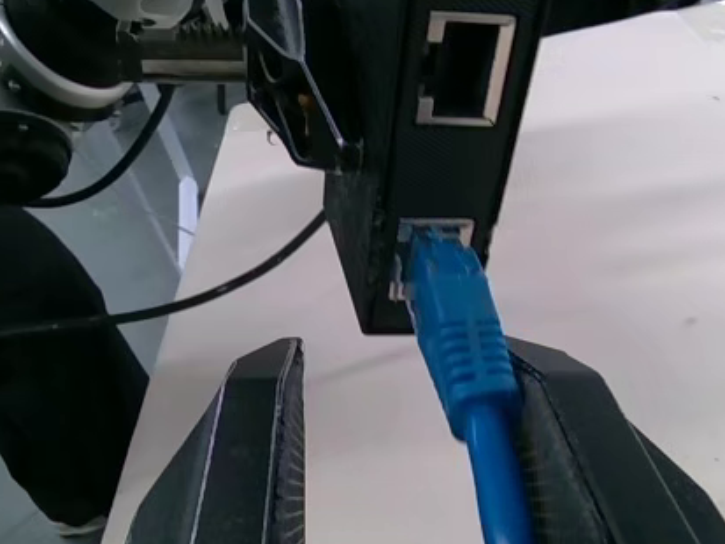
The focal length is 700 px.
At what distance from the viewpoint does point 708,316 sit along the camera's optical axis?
0.31 m

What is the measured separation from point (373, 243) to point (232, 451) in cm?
5.6

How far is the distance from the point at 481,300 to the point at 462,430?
2.3cm

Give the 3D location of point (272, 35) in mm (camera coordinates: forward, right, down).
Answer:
(126, -16, -42)

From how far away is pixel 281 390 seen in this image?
0.250ft

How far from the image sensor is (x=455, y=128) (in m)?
0.11

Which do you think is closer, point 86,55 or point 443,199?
point 443,199

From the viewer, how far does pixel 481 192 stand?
113 mm

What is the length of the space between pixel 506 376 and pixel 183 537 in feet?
0.13

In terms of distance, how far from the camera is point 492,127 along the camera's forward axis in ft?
0.35

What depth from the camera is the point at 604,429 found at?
0.230 feet

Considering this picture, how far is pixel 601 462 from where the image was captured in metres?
0.07

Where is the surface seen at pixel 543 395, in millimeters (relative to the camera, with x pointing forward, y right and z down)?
(75, 20, 14)

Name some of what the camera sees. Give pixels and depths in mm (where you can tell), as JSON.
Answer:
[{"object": "plug", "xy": [457, 300], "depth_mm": 98}, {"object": "blue Ethernet cable", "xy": [501, 522]}, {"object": "box", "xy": [437, 83], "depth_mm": 104}]

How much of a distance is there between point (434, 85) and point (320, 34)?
2.8 cm

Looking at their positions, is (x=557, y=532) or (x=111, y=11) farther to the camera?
(x=111, y=11)

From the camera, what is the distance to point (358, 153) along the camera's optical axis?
118mm
